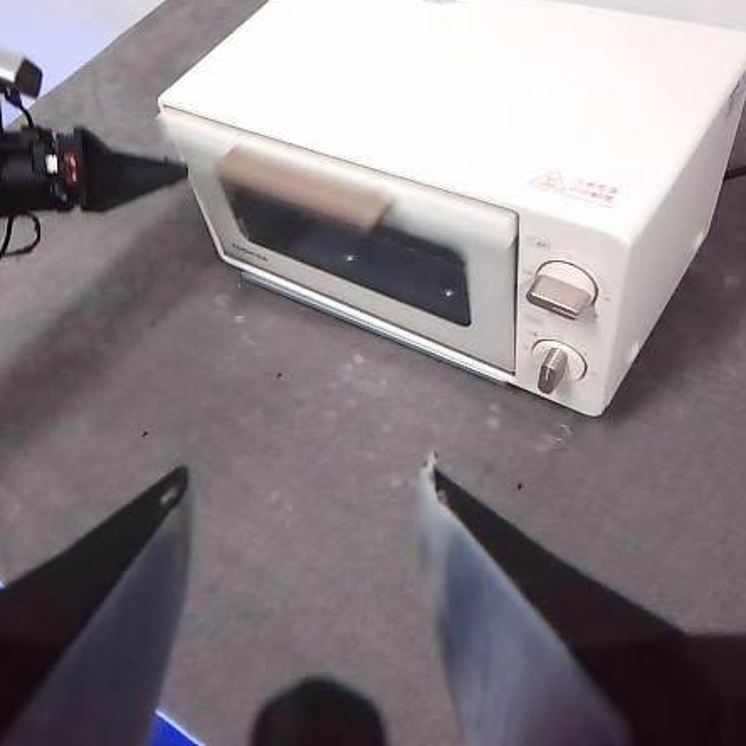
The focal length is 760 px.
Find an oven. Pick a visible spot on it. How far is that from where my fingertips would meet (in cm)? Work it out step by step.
Where the fingertips would meet: at (305, 486), depth ≈ 13.4 cm
Oven: at (479, 106), depth ≈ 48.9 cm
Forward = object depth - fingertip depth = 48.9 - 13.4 = 35.5 cm
Right of the fingertips ≈ 11.2 cm
Down from the fingertips ≈ -17.7 cm
Total distance = sqrt(forward^2 + right^2 + down^2) = sqrt(35.5^2 + 11.2^2 + (-17.7)^2) = 41.2 cm
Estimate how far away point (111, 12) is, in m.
1.246
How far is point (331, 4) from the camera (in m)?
0.606
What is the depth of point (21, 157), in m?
0.528
